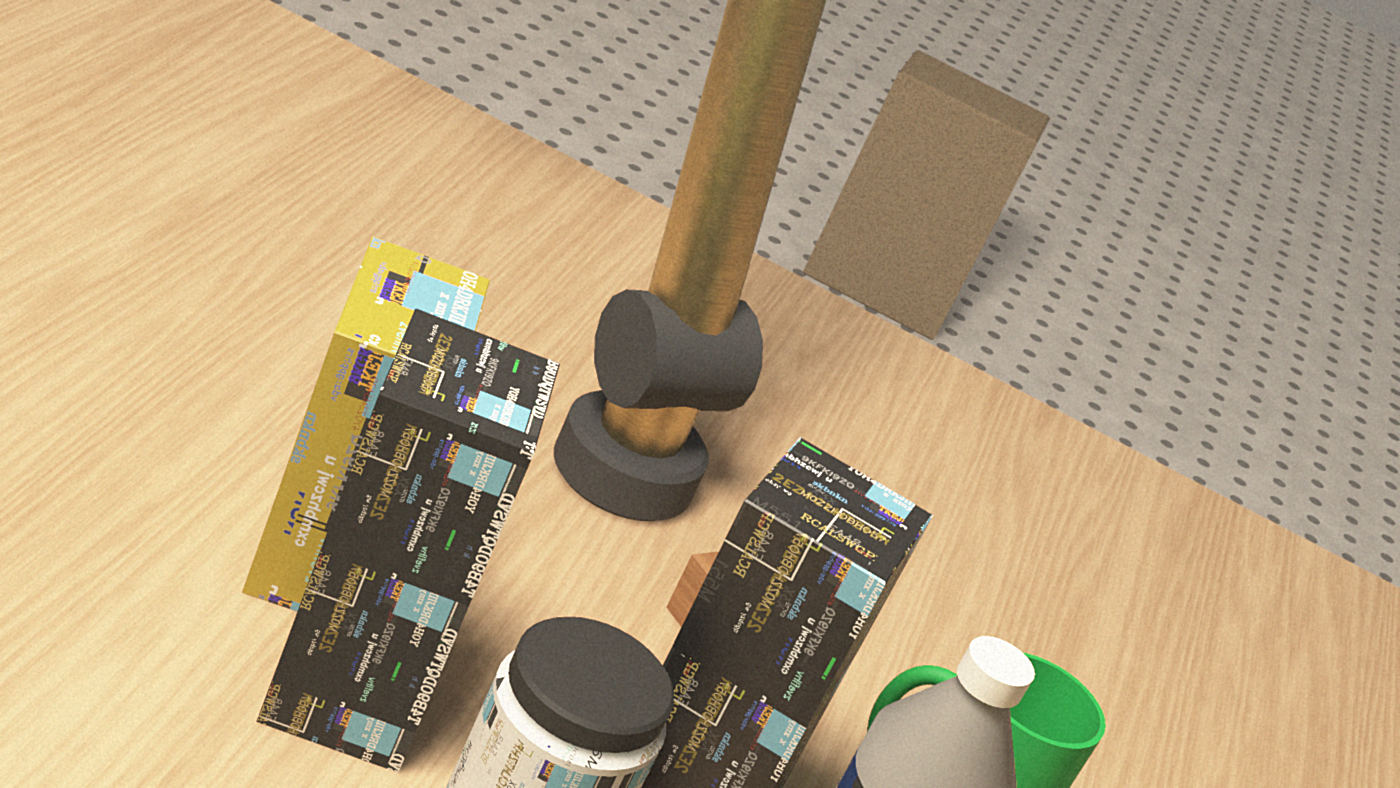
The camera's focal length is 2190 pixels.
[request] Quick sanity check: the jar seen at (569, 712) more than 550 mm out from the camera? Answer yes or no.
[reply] yes
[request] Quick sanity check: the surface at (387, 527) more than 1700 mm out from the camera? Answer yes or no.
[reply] no
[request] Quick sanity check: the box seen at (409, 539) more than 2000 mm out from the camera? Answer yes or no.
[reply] no
